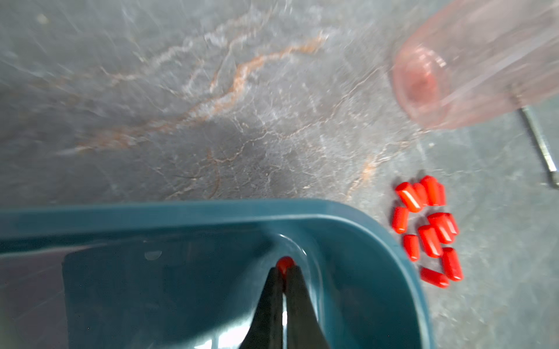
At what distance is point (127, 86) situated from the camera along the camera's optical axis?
105mm

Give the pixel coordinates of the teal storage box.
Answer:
(181, 211)

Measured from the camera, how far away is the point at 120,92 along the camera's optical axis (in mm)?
104

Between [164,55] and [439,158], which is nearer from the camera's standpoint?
[164,55]

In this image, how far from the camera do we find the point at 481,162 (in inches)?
7.77

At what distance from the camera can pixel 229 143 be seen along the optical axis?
0.390 ft

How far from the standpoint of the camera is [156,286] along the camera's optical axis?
9.6cm

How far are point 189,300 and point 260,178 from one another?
7.1cm

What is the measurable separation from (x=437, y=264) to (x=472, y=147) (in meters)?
0.118

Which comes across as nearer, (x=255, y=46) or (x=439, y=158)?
(x=255, y=46)

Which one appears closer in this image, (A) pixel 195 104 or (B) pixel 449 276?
(A) pixel 195 104

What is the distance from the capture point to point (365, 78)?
6.29 inches

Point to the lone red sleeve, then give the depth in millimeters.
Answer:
(285, 264), 95 millimeters

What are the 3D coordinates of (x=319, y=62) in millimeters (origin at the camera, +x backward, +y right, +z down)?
(-147, 28, -75)

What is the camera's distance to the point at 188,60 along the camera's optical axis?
4.59 inches

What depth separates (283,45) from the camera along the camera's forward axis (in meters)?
0.138

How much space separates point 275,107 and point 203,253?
0.094 metres

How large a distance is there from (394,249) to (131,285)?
118mm

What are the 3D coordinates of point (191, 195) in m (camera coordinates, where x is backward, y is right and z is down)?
(-0.109, -0.050, 0.014)
